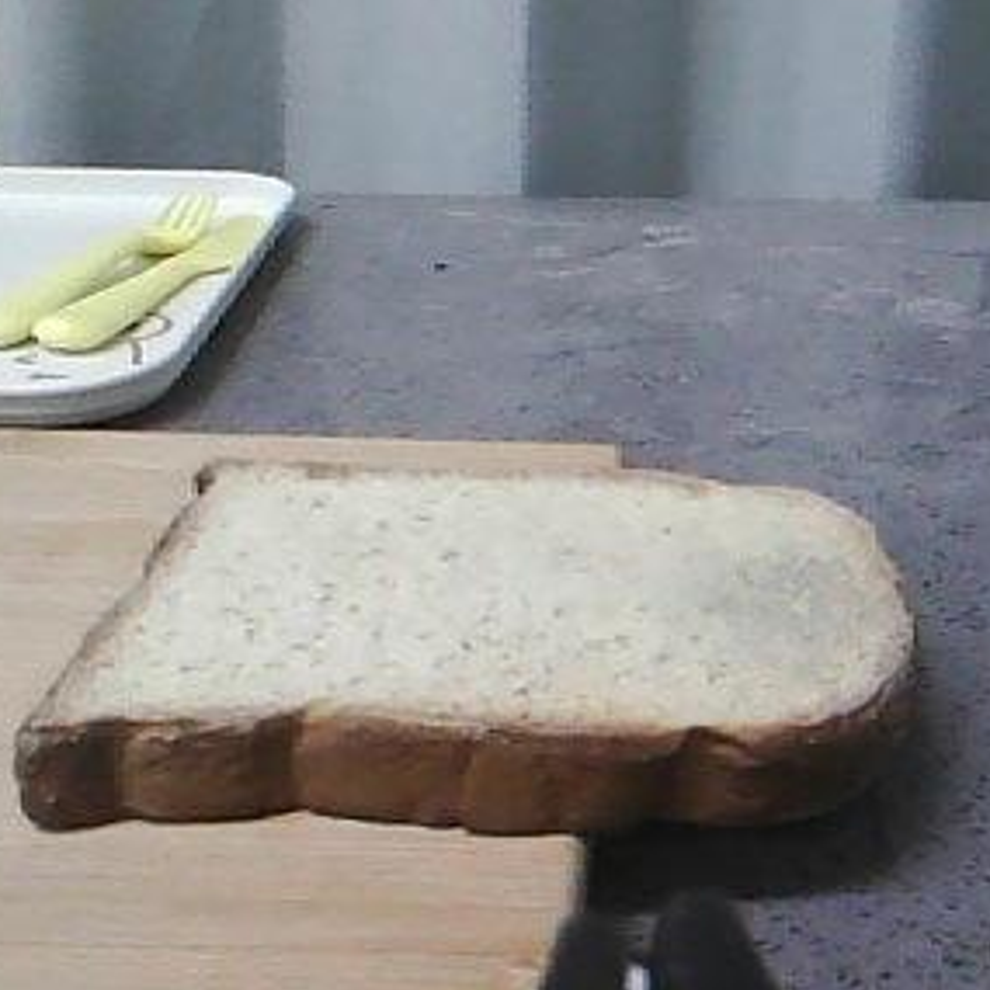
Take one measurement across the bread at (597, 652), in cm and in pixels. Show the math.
Physical size ~ 13.6 cm
Edge pixels: (86, 645), (913, 657)
Apparent size = sqrt((913 - 86)**2 + (657 - 645)**2) = 827 px
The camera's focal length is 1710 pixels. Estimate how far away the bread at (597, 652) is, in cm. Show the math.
Distance from the camera = focal length * physical size / apparent size = 1710 * 13.6 / 827 = 28.1 cm
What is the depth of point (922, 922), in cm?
26.9
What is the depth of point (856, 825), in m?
0.295
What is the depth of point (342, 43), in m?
0.724
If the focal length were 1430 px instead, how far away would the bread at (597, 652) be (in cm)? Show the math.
Distance from the camera = focal length * physical size / apparent size = 1430 * 13.6 / 827 = 23.5 cm
